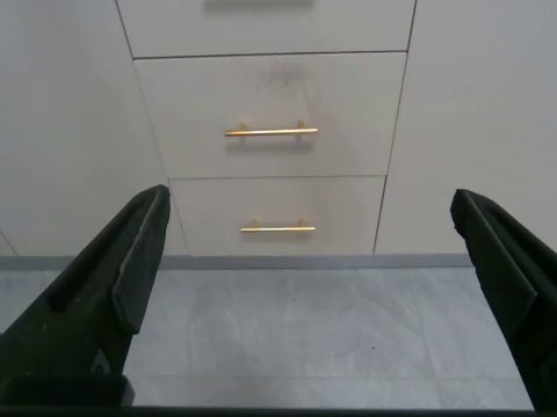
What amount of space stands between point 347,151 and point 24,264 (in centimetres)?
94.5

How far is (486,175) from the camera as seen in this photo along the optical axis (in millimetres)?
700

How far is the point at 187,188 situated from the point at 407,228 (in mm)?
469

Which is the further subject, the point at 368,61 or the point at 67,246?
the point at 67,246

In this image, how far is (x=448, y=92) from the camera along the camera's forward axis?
58.4cm

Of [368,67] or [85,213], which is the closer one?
[368,67]

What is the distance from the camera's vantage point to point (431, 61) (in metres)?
0.552

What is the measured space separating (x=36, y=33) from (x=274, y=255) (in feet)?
2.074

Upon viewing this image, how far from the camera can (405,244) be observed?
843 millimetres

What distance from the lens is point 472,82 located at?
573mm

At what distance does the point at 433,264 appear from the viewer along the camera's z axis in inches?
36.28

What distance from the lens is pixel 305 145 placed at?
2.164ft

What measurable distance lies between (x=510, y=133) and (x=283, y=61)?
1.341 ft

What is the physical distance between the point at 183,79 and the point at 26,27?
0.227 metres

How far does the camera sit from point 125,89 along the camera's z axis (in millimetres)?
598

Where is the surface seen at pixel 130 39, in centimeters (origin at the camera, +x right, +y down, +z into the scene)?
(-21.3, -24.4, 54.4)

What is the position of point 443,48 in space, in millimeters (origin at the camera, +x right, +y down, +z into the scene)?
(240, -233, 538)

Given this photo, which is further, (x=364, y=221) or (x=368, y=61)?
(x=364, y=221)

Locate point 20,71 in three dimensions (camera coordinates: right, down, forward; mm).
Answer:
(-402, -214, 588)

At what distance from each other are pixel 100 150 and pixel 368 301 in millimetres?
646

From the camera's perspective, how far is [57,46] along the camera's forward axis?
556mm
